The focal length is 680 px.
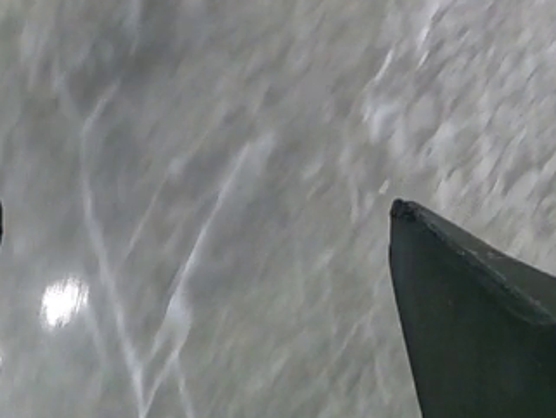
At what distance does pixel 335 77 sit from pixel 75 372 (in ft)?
0.60

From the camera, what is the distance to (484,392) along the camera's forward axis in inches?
4.06

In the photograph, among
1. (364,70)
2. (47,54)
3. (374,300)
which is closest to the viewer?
(47,54)

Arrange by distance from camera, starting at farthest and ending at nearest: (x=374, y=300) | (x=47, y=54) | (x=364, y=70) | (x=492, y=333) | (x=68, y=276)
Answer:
(x=374, y=300), (x=364, y=70), (x=68, y=276), (x=47, y=54), (x=492, y=333)

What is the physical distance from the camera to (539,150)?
39.4 centimetres

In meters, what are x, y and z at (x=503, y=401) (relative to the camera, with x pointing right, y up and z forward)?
(0.030, -0.025, 0.096)

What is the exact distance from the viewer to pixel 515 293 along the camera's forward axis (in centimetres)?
9.7

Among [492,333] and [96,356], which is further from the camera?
[96,356]

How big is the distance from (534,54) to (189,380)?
25.4 centimetres

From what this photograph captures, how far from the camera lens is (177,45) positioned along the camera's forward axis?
11.70 inches

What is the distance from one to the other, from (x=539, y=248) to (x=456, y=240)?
0.31 m

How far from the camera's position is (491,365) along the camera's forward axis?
0.10 metres

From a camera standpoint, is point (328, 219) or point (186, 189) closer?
point (186, 189)

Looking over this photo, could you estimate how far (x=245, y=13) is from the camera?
1.008ft

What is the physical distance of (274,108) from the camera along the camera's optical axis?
0.32 m

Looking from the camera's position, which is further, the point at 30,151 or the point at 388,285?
the point at 388,285

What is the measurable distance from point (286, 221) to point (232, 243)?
0.096 ft

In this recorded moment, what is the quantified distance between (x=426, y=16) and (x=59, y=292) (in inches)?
8.88

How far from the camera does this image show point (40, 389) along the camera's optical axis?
30.0cm

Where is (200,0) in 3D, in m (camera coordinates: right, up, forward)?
(-0.035, 0.094, 0.298)

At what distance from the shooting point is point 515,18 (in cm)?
37.2

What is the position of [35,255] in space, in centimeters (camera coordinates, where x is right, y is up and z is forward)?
(-10.5, -2.0, 28.8)

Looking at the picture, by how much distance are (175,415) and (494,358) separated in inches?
10.05
